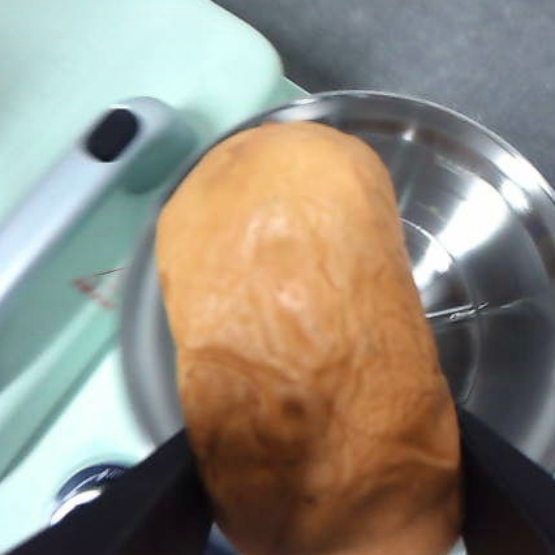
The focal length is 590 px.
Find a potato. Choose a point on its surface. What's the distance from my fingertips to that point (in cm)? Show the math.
Where the fingertips would meet: at (336, 428), depth: about 12.3 cm
Potato: at (302, 355), depth: about 9.3 cm
Ahead = object depth - fingertip depth = 9.3 - 12.3 = -3.0 cm
Right of the fingertips: about -0.6 cm
Down from the fingertips: about -1.9 cm
Distance = sqrt(ahead^2 + right^2 + down^2) = sqrt((-3.0)^2 + (-0.6)^2 + (-1.9)^2) = 3.6 cm
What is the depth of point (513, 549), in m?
0.08
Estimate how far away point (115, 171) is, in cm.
21.4
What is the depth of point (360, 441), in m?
0.09
